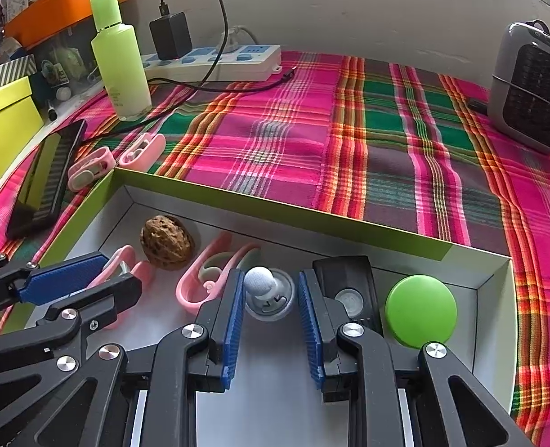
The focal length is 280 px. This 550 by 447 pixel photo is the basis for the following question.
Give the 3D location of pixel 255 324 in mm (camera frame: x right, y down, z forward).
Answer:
(-9, 50, 129)

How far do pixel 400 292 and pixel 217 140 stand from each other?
0.184 metres

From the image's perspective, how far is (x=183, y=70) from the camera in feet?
0.984

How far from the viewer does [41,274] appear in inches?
3.94

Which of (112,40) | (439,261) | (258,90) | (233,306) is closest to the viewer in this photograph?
(233,306)

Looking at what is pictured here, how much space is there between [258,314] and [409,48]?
471 mm

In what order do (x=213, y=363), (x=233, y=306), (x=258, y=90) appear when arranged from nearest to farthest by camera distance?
(x=213, y=363), (x=233, y=306), (x=258, y=90)

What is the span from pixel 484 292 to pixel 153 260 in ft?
0.595

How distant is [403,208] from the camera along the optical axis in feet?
0.549

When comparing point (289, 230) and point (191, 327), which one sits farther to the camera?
point (289, 230)

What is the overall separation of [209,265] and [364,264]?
74 millimetres

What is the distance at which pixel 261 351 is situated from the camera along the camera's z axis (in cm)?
12.1

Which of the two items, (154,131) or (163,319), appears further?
(154,131)

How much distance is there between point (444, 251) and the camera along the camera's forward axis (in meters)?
0.113

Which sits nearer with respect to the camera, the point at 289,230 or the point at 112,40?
the point at 289,230

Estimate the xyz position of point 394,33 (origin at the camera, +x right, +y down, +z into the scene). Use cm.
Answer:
(20.1, -31.1, 34.6)

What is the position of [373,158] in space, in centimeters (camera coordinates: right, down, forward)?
(7.5, -4.8, 19.5)

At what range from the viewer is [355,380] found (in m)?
0.064

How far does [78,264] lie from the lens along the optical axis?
12.1 cm

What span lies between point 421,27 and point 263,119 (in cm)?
34.7

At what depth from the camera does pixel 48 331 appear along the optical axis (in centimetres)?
7.1

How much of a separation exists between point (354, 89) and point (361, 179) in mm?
148

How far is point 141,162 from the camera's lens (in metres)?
0.197
